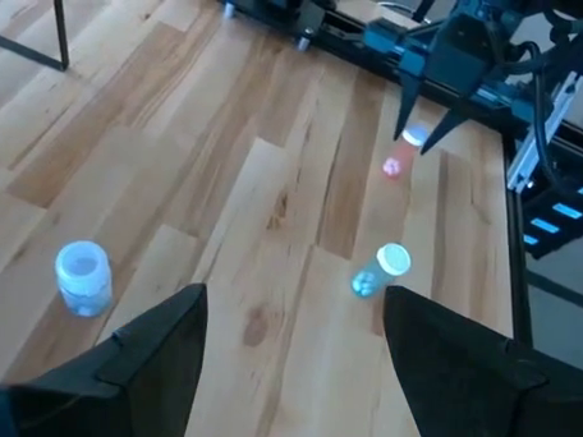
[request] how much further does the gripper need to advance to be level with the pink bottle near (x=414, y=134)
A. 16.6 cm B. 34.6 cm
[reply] B
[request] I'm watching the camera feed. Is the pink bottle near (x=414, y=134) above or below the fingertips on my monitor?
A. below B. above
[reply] B
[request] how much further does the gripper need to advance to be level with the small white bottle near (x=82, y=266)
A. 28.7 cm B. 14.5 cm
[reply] B
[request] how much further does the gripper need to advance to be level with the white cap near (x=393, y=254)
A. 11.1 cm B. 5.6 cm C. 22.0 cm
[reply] C
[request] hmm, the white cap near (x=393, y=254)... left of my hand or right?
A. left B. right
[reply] B
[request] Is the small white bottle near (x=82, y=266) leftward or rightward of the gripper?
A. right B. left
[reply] B
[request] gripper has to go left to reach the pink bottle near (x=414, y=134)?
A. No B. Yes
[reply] A
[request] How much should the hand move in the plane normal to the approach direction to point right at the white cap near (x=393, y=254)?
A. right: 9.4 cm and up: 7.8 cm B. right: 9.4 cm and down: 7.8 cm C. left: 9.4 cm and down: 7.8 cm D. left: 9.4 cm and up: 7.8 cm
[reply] B
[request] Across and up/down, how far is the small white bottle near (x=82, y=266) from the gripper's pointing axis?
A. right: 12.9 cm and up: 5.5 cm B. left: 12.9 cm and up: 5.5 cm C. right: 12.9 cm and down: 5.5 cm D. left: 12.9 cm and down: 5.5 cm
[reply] D
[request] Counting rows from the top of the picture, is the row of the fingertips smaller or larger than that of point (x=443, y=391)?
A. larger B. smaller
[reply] B
